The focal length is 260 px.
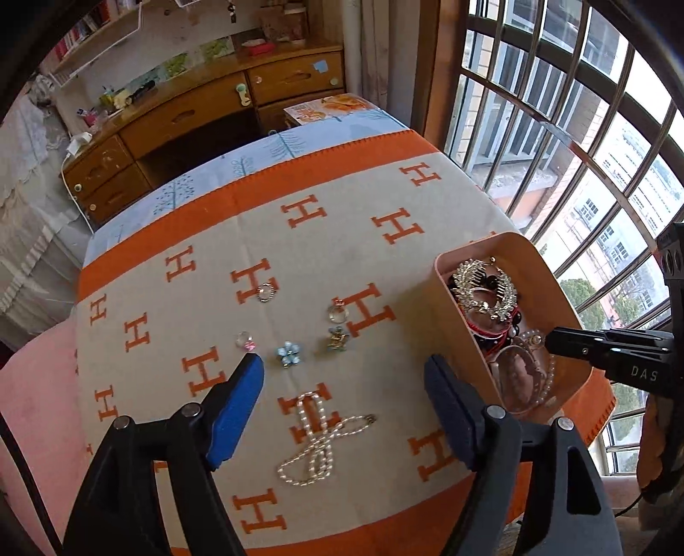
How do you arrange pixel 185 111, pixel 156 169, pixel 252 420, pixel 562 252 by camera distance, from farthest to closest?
1. pixel 156 169
2. pixel 185 111
3. pixel 562 252
4. pixel 252 420

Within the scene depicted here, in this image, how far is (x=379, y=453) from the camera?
19.1 centimetres

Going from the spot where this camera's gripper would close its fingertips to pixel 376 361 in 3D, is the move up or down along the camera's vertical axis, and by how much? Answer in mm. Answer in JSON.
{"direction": "down", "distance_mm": 28}

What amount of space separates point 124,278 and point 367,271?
1.130ft

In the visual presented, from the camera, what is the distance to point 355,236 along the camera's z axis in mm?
290

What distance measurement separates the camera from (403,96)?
724mm

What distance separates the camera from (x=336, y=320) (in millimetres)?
247

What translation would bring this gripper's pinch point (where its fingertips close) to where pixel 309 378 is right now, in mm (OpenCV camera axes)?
(-27, 43, 93)

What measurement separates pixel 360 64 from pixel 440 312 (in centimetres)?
93.6

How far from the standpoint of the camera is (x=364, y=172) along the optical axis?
0.340 metres

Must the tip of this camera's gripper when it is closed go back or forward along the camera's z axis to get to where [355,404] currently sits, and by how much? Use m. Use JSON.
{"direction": "forward", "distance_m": 0.081}

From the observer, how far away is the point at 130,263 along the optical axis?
0.301m

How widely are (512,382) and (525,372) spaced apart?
19 mm

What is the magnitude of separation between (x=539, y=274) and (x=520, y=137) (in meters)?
1.327

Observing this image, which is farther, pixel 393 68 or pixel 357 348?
pixel 393 68

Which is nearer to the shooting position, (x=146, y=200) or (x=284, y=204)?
(x=284, y=204)

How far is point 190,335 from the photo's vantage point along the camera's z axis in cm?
24.8

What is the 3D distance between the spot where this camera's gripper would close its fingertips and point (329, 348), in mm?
107

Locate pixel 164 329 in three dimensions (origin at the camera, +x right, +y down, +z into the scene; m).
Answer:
(-0.203, 0.045, 0.252)

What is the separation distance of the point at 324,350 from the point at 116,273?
346 millimetres

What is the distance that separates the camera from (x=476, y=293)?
24.1 cm

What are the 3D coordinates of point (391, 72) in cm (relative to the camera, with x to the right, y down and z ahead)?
(18.5, -78.3, 69.2)

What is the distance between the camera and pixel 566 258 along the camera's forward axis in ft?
1.696

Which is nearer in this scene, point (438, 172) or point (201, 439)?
point (201, 439)

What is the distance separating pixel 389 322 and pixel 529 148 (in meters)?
1.521

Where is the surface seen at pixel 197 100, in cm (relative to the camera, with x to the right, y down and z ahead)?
(-47.5, -63.1, 60.8)

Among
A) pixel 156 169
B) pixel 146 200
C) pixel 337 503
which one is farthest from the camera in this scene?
pixel 156 169
